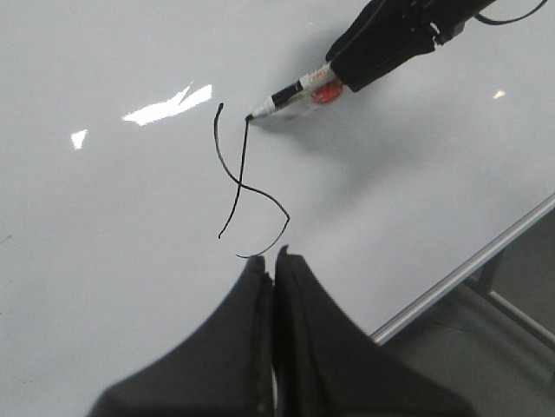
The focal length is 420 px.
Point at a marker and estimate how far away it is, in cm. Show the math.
Pixel: (313, 80)
Edges: (254, 108), (333, 72)
Span in the image = sqrt((333 - 254)^2 + (108 - 72)^2) = 87 px
Actual span: about 7.7 cm
Distance = focal length * actual span / span in the image = 420 * 7.7 / 87 = 37.2 cm
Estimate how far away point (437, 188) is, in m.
0.479
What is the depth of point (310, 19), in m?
0.400
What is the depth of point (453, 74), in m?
0.480
